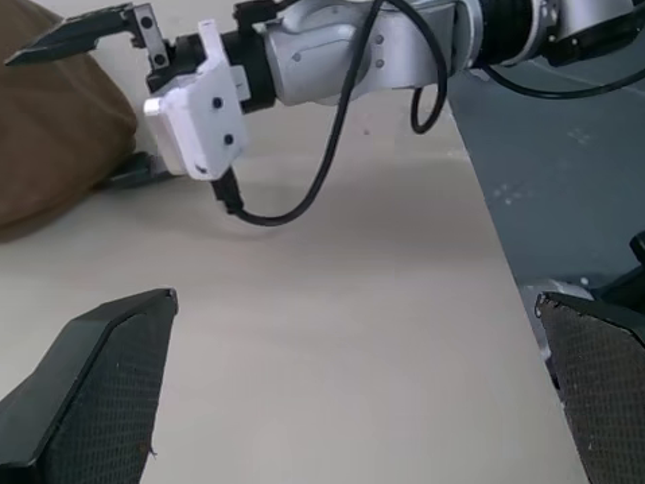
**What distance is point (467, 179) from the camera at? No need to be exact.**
~0.41 m

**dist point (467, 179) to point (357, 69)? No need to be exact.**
~0.15 m

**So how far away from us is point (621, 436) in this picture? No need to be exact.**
~0.08 m

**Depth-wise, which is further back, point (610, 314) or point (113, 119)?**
Point (113, 119)

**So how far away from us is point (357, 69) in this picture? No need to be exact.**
~0.30 m

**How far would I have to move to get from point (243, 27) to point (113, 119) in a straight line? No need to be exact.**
~0.11 m

